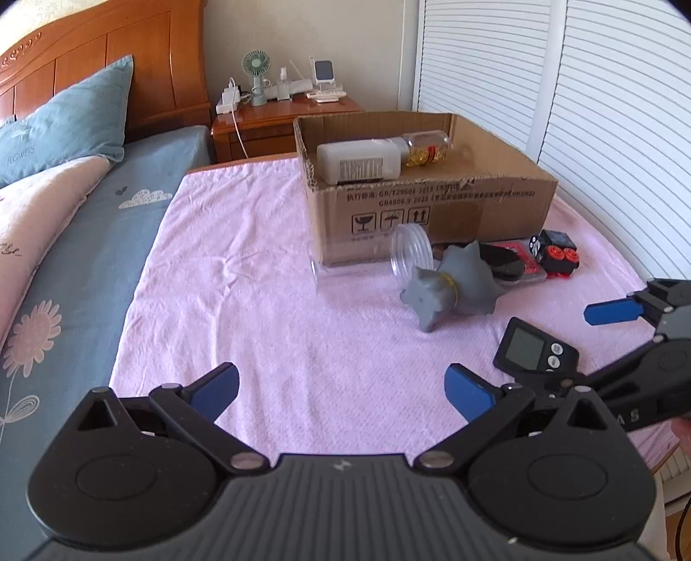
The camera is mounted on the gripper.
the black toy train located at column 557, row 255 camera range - 25.7 centimeters
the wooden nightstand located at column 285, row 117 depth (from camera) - 85.1 centimeters
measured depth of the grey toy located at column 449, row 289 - 21.2 centimeters
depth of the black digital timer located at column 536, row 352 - 20.8 centimeters
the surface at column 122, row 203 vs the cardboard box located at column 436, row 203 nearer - the cardboard box located at column 436, row 203
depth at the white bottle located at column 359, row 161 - 32.8 centimeters
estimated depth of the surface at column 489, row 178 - 24.8 centimeters
